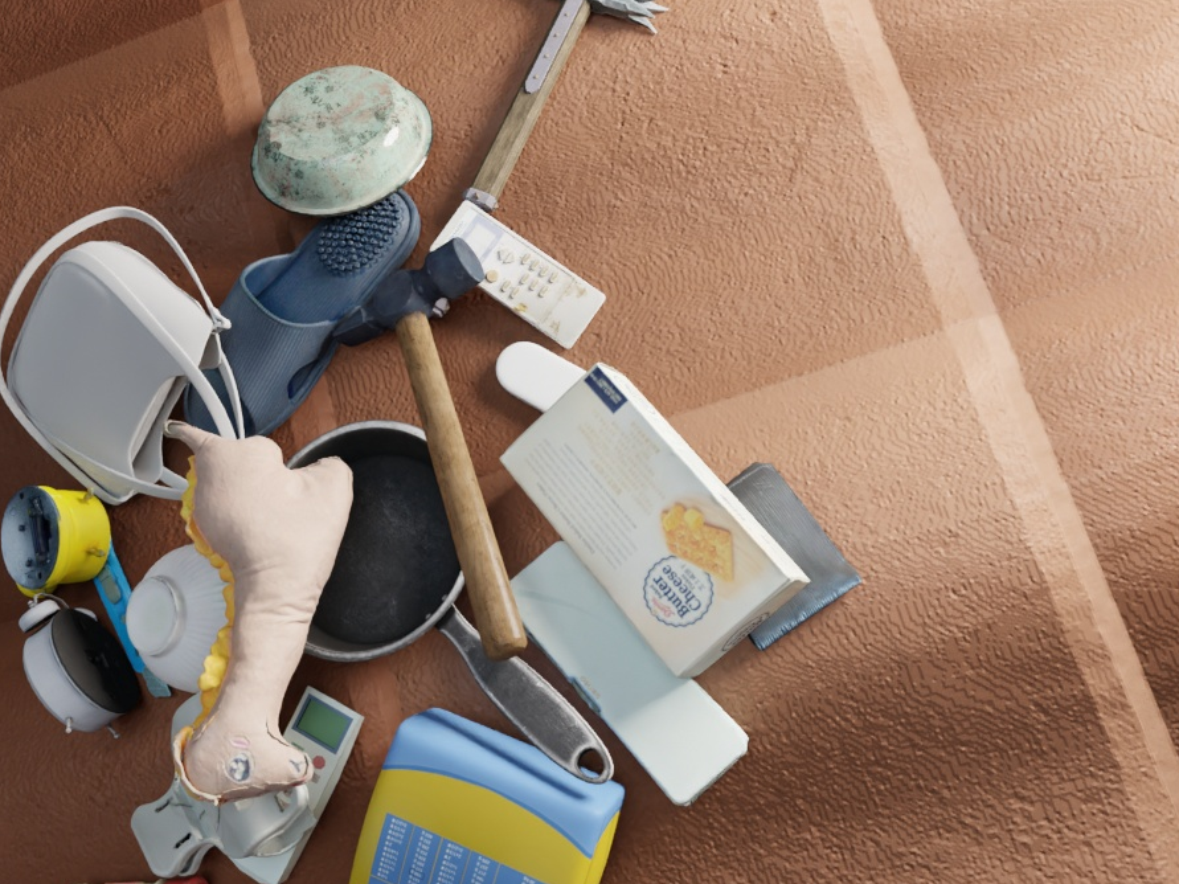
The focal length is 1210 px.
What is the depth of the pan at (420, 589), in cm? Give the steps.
Edge pixels: (372, 421), (581, 779)
True span across the line of sight ≈ 29.9 cm
Span in the image = √((581 − 372)² + (779 − 421)²) = 415 px
Distance from the camera = focal length × true span ÷ span in the image = 1210 × 29.9 ÷ 415 = 87.2 cm
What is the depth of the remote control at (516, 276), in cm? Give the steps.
Edge pixels: (446, 224), (588, 324)
True span across the line of sight ≈ 13.7 cm
Span in the image = √((588 − 446)² + (324 − 224)²) = 174 px
Distance from the camera = focal length × true span ÷ span in the image = 1210 × 13.7 ÷ 174 = 95.3 cm
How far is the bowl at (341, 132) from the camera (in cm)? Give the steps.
Edge pixels: (254, 143), (431, 143)
True span across the line of sight ≈ 14.6 cm
Span in the image = 431 − 254 = 177 px
Distance from the camera = focal length × true span ÷ span in the image = 1210 × 14.6 ÷ 177 = 99.8 cm
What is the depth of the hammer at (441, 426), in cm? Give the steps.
Edge pixels: (441, 244), (492, 658)
True span across the line of sight ≈ 30.2 cm
Span in the image = √((492 − 441)² + (658 − 244)²) = 417 px
Distance from the camera = focal length × true span ÷ span in the image = 1210 × 30.2 ÷ 417 = 87.6 cm
